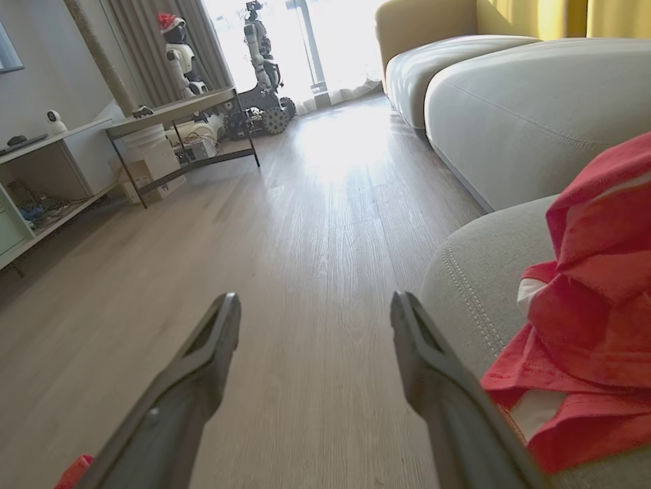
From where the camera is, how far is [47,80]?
228.8 cm

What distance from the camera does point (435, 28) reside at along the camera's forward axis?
2398 millimetres

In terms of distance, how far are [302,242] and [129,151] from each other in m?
1.394

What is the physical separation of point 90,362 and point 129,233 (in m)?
0.986

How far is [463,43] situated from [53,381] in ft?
6.420

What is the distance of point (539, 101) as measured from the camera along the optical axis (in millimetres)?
719

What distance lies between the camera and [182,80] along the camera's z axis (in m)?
2.995

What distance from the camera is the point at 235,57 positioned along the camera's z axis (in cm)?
336.0

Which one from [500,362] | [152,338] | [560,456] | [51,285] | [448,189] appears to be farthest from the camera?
[51,285]

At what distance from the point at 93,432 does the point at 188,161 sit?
2062 millimetres

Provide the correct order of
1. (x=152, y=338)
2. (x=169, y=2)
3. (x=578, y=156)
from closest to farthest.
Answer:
(x=578, y=156) → (x=152, y=338) → (x=169, y=2)

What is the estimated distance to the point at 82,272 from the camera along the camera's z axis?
1.558m

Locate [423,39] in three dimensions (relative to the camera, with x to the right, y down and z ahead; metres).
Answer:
(0.626, -1.310, 2.448)

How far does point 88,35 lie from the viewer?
238.9 cm

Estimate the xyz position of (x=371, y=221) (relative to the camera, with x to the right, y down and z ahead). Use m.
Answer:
(0.149, -0.073, 1.255)

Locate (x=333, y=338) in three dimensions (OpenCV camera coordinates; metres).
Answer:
(0.017, 0.202, 0.823)

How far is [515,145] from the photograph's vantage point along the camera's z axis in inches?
28.35

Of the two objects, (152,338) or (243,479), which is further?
(152,338)

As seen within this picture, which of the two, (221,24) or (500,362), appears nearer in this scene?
(500,362)

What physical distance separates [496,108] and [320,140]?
1.686 meters

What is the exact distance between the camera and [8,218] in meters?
1.510

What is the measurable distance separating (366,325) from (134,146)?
183.6cm

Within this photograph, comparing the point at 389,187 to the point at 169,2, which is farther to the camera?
the point at 169,2
